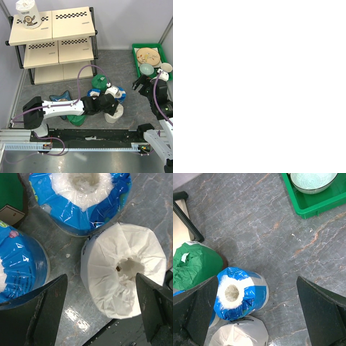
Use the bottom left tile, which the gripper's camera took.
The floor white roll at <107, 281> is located 0.01 m from the end effector's fingertips.
